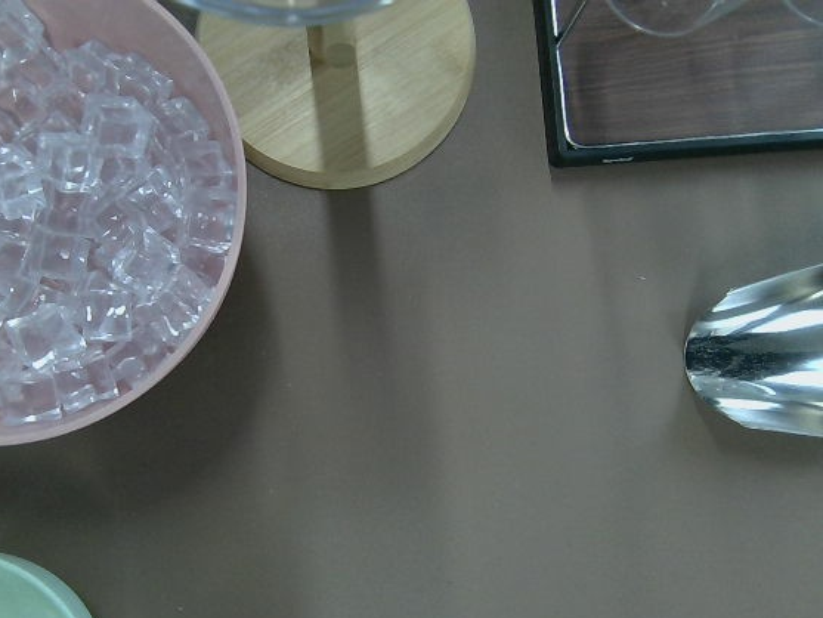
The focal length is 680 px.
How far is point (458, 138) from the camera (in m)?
0.38
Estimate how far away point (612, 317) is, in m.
0.37
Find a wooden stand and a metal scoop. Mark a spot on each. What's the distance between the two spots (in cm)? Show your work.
Wooden stand: pixel (336, 89), depth ≈ 36.4 cm
Metal scoop: pixel (757, 370), depth ≈ 34.6 cm
Difference in the image plane ≈ 26.1 cm
Depth difference = 36.4 − 34.6 = 1.8 cm
Straight-line distance = √(difference in the image plane² + depth difference²) = √(26.1² + 1.8²) = 26.2 cm
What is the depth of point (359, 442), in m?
0.36
